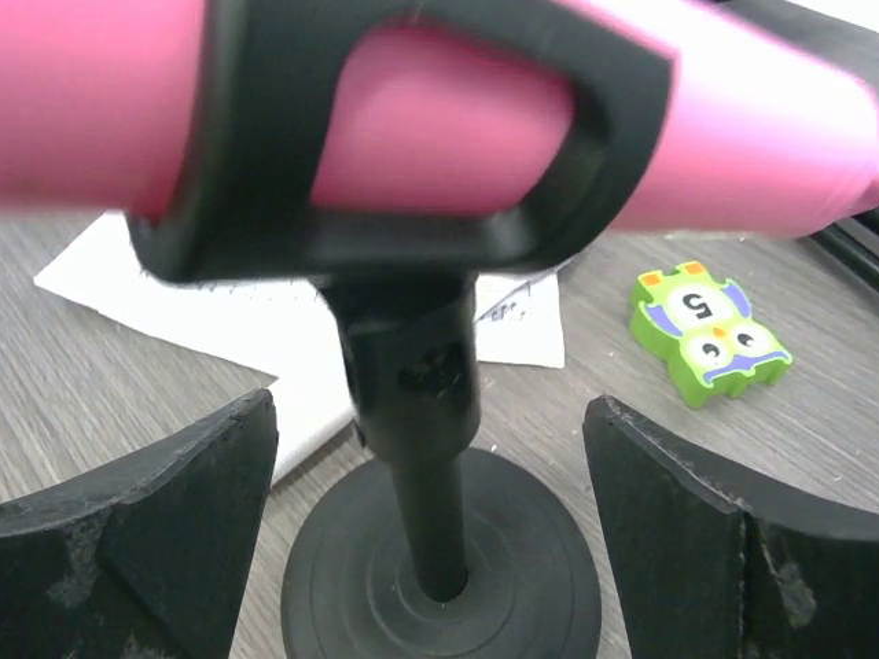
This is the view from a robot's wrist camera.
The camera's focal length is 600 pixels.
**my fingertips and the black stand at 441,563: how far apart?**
54 millimeters

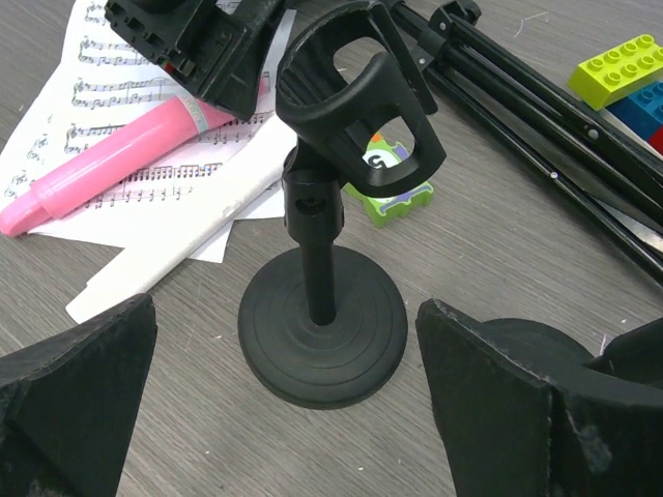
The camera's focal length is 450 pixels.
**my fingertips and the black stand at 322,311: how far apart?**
119 millimeters

